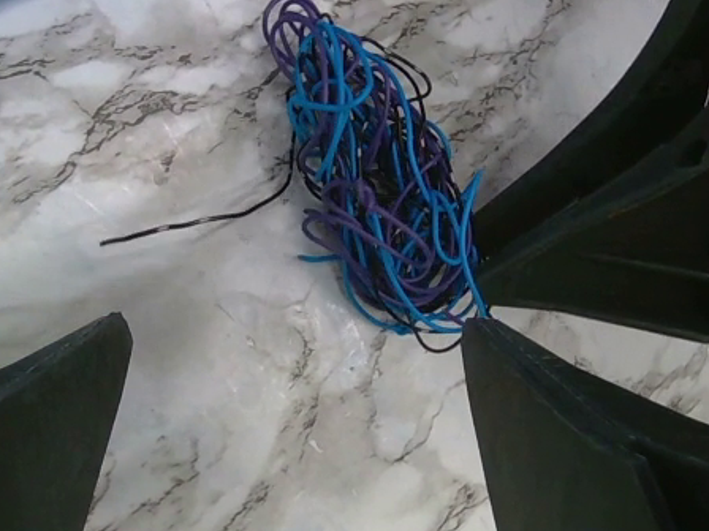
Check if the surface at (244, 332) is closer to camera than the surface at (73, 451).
no
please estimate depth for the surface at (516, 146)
approx. 289 millimeters
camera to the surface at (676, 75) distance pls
approx. 204 millimeters
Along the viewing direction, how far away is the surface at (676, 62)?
approx. 201 millimeters
